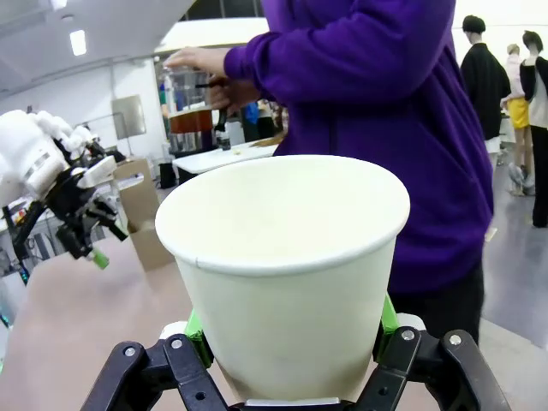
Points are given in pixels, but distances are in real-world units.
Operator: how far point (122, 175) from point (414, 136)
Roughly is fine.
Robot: about 2 ft
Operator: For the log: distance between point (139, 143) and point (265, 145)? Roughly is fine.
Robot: about 16 ft
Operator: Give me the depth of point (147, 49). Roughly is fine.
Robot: about 18 ft
